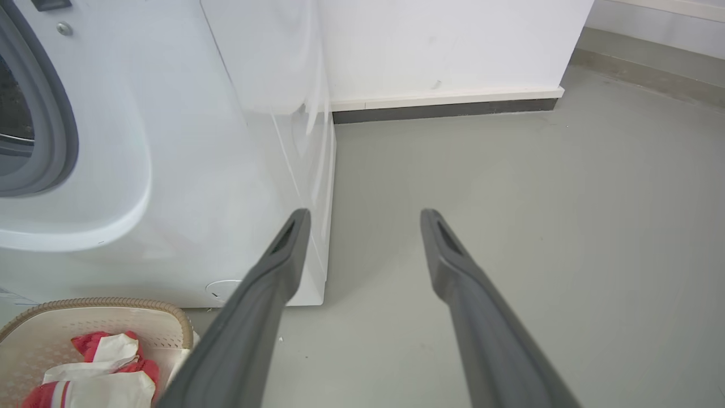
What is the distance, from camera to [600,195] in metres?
0.63

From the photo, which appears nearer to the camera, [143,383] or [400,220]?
[143,383]

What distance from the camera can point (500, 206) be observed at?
63.0 cm

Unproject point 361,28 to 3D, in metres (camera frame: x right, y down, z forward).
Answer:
(0.004, -0.432, 0.695)

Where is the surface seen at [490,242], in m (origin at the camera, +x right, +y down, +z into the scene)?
(0.266, 0.086, 0.569)

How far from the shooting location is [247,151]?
226 mm

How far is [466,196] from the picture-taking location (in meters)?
0.66

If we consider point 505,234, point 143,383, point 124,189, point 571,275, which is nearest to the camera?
point 124,189

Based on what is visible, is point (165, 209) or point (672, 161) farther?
point (672, 161)

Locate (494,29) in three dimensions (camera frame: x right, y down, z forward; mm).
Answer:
(338, -430, 690)

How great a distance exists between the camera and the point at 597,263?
51.9 centimetres

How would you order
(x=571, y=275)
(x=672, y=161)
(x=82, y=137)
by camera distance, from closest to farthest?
(x=82, y=137) → (x=571, y=275) → (x=672, y=161)

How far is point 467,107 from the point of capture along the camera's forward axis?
0.85 meters

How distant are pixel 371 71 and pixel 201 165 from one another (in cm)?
65.6

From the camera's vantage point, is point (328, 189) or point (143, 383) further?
point (328, 189)

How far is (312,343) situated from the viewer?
1.533ft

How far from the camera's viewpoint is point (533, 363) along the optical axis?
57mm

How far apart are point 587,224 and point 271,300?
0.71 meters

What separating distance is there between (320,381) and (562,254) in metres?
0.50

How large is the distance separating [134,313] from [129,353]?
0.07 metres

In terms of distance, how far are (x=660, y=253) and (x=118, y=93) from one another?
33.60 inches

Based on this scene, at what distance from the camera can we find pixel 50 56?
0.608ft

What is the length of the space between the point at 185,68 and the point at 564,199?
739 mm
